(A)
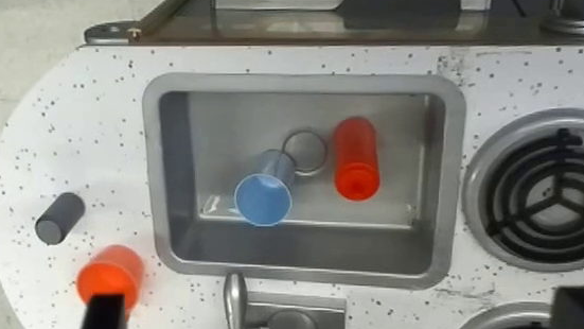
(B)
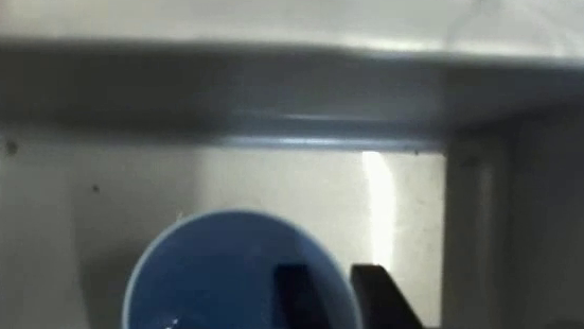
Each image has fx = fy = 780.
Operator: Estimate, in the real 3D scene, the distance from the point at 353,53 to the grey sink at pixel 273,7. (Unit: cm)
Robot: A straight line from the point at 353,53 to the grey sink at pixel 273,7 would be 1.9 centimetres long.
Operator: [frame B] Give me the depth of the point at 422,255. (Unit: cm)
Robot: The estimated depth of the point at 422,255 from the camera is 24.0 centimetres.
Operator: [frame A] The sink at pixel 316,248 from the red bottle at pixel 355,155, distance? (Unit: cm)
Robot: The direct distance between the sink at pixel 316,248 and the red bottle at pixel 355,155 works out to 10.7 centimetres.
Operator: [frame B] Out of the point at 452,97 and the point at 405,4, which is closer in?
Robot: Checking the point at 452,97 against the point at 405,4, the one with less depth is the point at 405,4.
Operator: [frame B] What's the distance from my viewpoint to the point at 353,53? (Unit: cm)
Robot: The point at 353,53 is at a depth of 16.2 centimetres.
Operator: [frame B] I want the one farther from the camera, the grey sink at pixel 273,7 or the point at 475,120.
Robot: Comparing the point at 475,120 and the grey sink at pixel 273,7, the more distant object is the point at 475,120.
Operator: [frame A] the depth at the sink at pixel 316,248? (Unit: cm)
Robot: The distance between the lens and the sink at pixel 316,248 is 66.8 centimetres.
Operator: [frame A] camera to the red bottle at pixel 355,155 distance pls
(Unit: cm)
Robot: Along the camera's viewing axis, the red bottle at pixel 355,155 is 60.1 centimetres out.
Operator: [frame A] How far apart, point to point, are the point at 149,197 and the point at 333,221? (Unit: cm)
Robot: As the crow flies, the point at 149,197 to the point at 333,221 is 16.4 centimetres.
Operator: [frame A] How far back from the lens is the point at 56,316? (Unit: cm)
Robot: The point at 56,316 appears at a camera distance of 72.5 centimetres.
